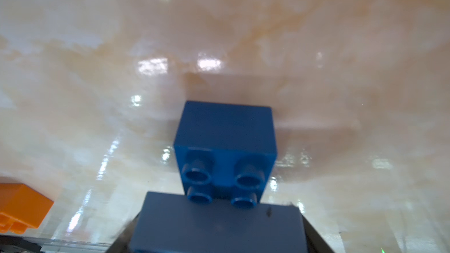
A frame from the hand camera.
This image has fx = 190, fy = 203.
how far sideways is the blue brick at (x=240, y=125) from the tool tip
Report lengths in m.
Right 0.007 metres.
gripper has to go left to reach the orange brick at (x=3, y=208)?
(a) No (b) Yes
b
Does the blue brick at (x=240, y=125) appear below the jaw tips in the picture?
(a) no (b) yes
a
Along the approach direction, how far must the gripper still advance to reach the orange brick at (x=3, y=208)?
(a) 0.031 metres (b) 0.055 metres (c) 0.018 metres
c
